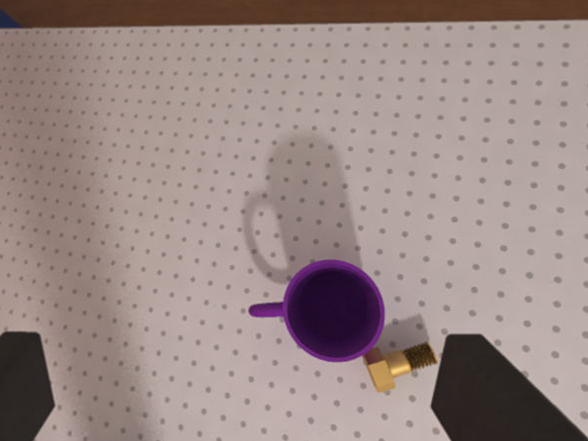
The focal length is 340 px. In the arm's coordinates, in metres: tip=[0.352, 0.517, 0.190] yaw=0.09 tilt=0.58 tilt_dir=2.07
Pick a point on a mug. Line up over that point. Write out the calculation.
Mug: pixel (330, 310)
Going straight down, the gripper lands at: (312, 309)
Offset right in the picture ≈ 0.018 m
Offset up in the picture ≈ -0.002 m
Picture right, in the arm's axes = (cos(yaw), sin(yaw)) = (cos(0.09), sin(0.09)) = (0.996, 0.090)
Picture up, in the arm's axes = (-sin(yaw), cos(yaw)) = (-0.090, 0.996)
Move = offset right × picture right + offset up × picture up = 0.018 × (0.996, 0.090) + (-0.002) × (-0.090, 0.996) = (0.018, 0.000) m
Goal = tip + move = (0.352, 0.517) + (0.018, 0.000) = (0.370, 0.517) m
Distance to move = √(0.018² + 0.000²) = 0.018 m
Lined up already (within 0.02 m)? 0.018 < 0.02, so yes
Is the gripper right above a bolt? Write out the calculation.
Bolt: pixel (396, 364)
Going straight down, the gripper lands at: (312, 309)
Offset right in the picture ≈ 0.072 m
Offset up in the picture ≈ -0.044 m
Picture right, in the arm's axes = (cos(yaw), sin(yaw)) = (cos(0.09), sin(0.09)) = (0.996, 0.090)
Picture up, in the arm's axes = (-sin(yaw), cos(yaw)) = (-0.090, 0.996)
Move = offset right × picture right + offset up × picture up = 0.072 × (0.996, 0.090) + (-0.044) × (-0.090, 0.996) = (0.076, -0.037) m
Goal = tip + move = (0.352, 0.517) + (0.076, -0.037) = (0.428, 0.480) m
Distance to move = √(0.076² + (-0.037)²) = 0.085 m
Lined up (within 0.02 m)? 0.085 ≥ 0.02, so no
